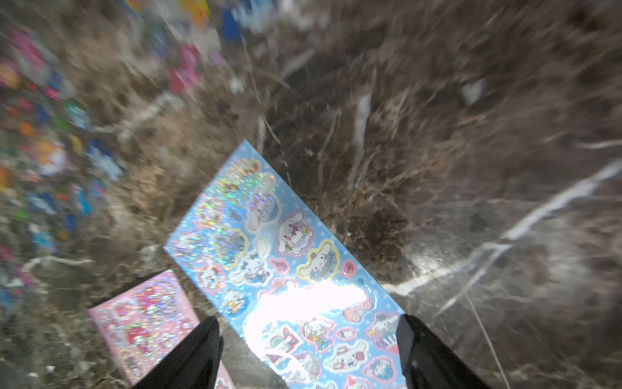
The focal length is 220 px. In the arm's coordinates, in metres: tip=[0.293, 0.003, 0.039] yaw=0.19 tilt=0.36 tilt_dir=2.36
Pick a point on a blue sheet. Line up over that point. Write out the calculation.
Blue sheet: pixel (269, 242)
Where the gripper would land: (320, 285)
Offset right in the picture ≈ -0.029 m
Offset up in the picture ≈ 0.022 m
Picture right, in the arm's axes = (cos(yaw), sin(yaw)) = (cos(0.19), sin(0.19)) = (0.982, 0.189)
Picture up, in the arm's axes = (-sin(yaw), cos(yaw)) = (-0.189, 0.982)
Move = offset right · picture right + offset up · picture up = -0.029 · (0.982, 0.189) + 0.022 · (-0.189, 0.982) = (-0.033, 0.016) m
Goal = tip + move = (0.293, 0.003) + (-0.033, 0.016) = (0.260, 0.019) m
Distance to move = √((-0.033)² + 0.016²) = 0.037 m
Lined up already (within 0.02 m)? 0.037 ≥ 0.02, so no
